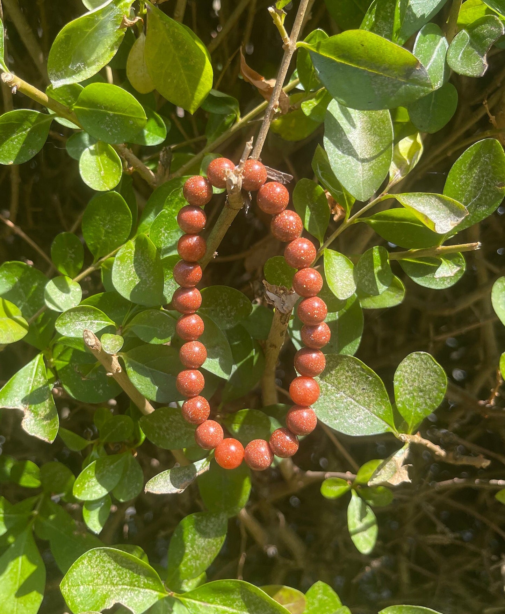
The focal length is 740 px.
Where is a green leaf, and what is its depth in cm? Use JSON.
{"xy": [367, 70], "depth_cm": 18.8}
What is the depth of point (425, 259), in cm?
22.1
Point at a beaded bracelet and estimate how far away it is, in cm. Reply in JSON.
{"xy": [194, 322], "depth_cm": 20.6}
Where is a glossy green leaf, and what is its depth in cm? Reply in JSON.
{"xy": [358, 148], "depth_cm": 20.3}
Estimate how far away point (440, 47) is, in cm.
21.1
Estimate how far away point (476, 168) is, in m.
0.211
